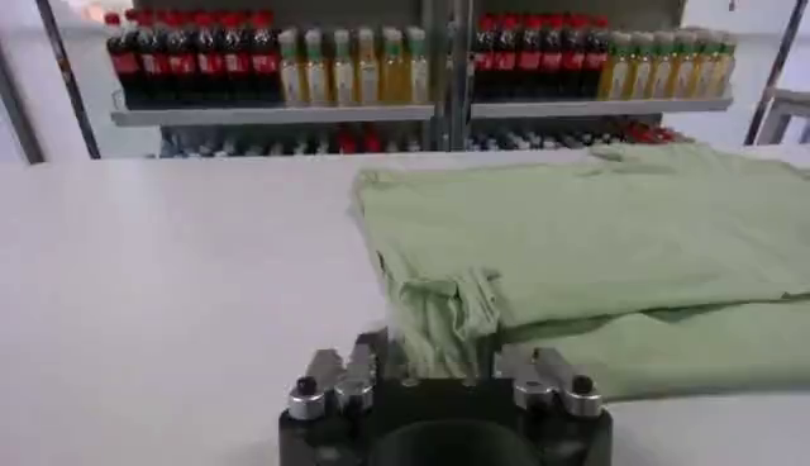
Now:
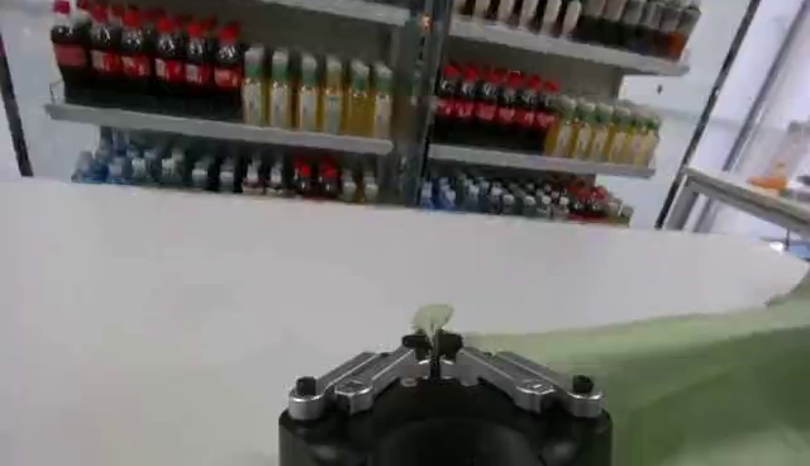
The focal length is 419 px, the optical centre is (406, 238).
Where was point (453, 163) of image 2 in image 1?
[498, 121]
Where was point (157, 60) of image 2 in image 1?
[200, 55]
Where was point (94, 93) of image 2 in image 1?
[150, 96]
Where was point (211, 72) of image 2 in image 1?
[250, 60]
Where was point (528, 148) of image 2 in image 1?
[580, 95]
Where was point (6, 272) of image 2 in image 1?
[67, 232]
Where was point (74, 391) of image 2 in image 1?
[118, 319]
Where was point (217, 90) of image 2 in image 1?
[257, 76]
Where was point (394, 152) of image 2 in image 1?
[436, 117]
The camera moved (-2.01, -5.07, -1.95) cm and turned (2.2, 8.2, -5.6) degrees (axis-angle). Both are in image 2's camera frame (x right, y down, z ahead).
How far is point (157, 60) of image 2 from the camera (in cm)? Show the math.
Match in image 1: (200, 55)
Lens distortion: small
Corrected for the turn = (200, 55) rotated by (-2.2, -8.2, 5.6) degrees = (144, 36)
Disparity in y = 36 - 60 = -24 px
Pixels from centre = 36 - 238 = -202 px
Depth = (focal length · move down - pixels from centre · move ahead) / disparity = (419 · (-5.07) - (-202) · (-1.95)) / (-24) = (-2124.33 - 393.9) / (-24) = -2518.23 / (-24) = 104.9 cm
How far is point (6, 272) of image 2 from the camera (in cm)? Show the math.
Match in image 1: (67, 232)
Lens distortion: small
Corrected for the turn = (67, 232) rotated by (-2.2, -8.2, 5.6) degrees = (-44, 207)
Disparity in y = 207 - 272 = -65 px
Pixels from centre = 207 - 238 = -31 px
Depth = (focal length · move down - pixels from centre · move ahead) / disparity = (419 · (-5.07) - (-31) · (-1.95)) / (-65) = (-2124.33 - 60.45) / (-65) = -2184.78 / (-65) = 33.6 cm
